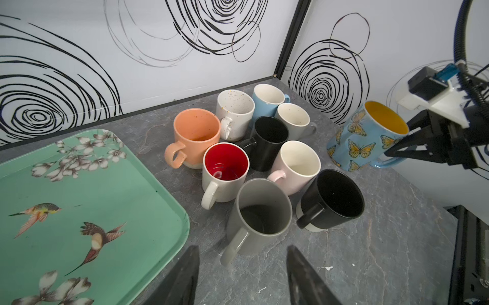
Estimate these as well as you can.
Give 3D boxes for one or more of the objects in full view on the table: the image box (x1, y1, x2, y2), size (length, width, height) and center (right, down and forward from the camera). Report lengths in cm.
black mug: [296, 169, 364, 232]; [11.5, 8.7, 10.1]; [14.2, 9.6, 33.0] cm

